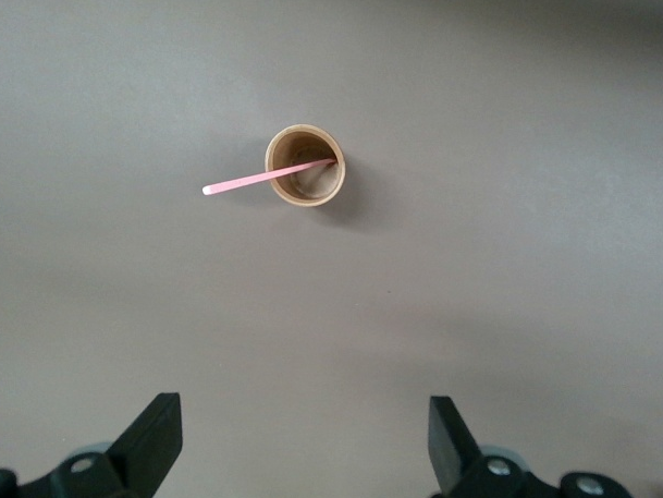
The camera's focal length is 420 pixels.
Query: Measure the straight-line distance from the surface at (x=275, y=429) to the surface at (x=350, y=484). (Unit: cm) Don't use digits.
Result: fourteen centimetres
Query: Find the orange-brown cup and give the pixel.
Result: (x=306, y=186)
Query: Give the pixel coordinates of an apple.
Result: apple not visible
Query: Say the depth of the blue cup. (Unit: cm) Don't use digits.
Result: can't see any blue cup
